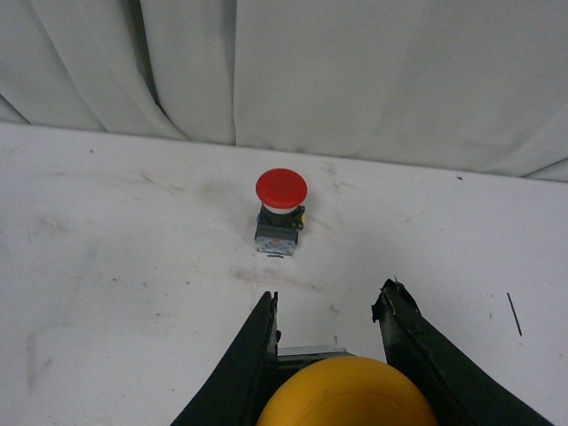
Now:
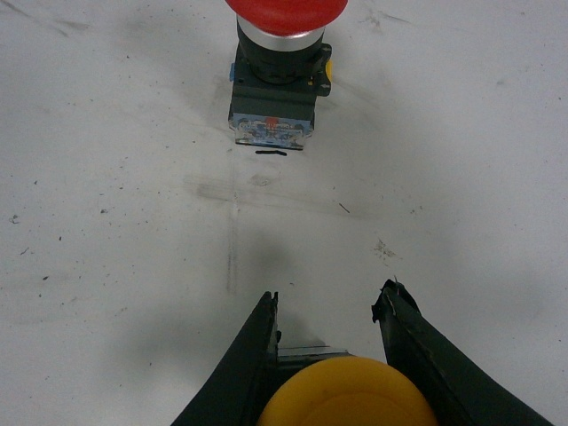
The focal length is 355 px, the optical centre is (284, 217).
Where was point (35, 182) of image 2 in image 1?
[155, 267]
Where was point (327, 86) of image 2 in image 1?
[301, 225]
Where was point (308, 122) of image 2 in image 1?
[294, 241]
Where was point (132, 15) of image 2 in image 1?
[207, 183]
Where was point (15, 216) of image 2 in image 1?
[145, 283]
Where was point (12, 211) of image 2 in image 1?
[144, 281]
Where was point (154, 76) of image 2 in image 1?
[217, 215]
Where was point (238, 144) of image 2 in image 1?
[258, 251]
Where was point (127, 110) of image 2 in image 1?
[202, 232]
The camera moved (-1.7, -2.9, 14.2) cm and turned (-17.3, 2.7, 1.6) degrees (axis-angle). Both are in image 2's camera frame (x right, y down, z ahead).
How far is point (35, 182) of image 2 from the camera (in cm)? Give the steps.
In image 1: (155, 267)
Lens distortion: small
Corrected for the turn = (155, 267) rotated by (17.3, -2.7, -1.6) degrees = (135, 163)
Shift in x = 135 - 35 = 100 px
Pixels from centre = 135 - 284 = -149 px
Depth = (focal length * move right - pixels from centre * move ahead) / shift = (355 * (-1.7) - (-149) * 14.2) / 100 = (-603.5 - (-2115.8)) / 100 = 1512.3 / 100 = 15.1 cm
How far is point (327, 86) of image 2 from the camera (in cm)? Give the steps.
In image 1: (301, 225)
Lens distortion: small
Corrected for the turn = (301, 225) rotated by (17.3, -2.7, -1.6) degrees = (283, 115)
Shift in x = 283 - 327 = -44 px
Pixels from centre = 283 - 284 = -1 px
Depth = (focal length * move right - pixels from centre * move ahead) / shift = (355 * (-1.7) - (-1) * 14.2) / (-44) = (-603.5 - (-14.2)) / (-44) = -589.3 / (-44) = 13.4 cm
